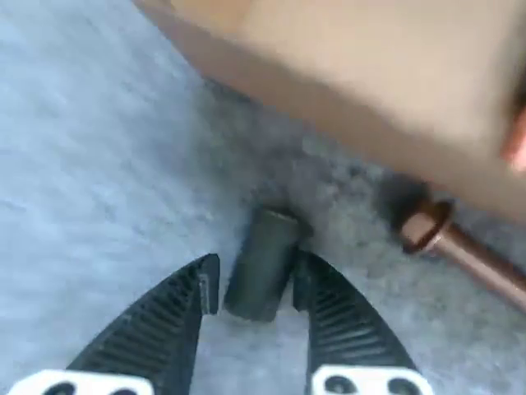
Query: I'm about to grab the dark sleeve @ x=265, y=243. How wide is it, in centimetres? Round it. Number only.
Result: 2
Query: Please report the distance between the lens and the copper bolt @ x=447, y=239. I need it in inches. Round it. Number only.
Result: 5
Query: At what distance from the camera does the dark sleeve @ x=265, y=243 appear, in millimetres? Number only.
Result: 125
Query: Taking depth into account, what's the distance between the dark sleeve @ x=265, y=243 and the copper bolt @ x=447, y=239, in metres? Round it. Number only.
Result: 0.06
